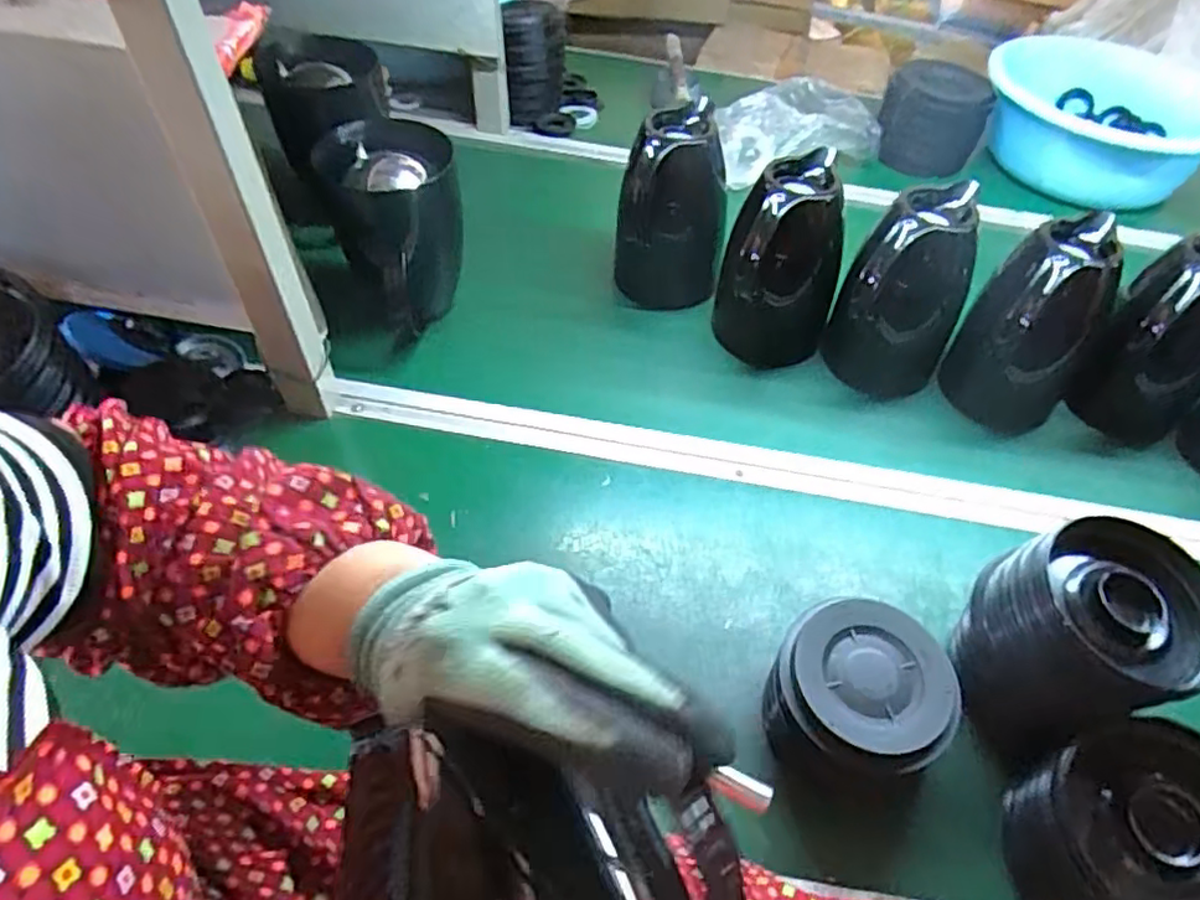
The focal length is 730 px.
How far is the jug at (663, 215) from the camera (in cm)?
84.1
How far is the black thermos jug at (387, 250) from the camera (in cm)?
74.1
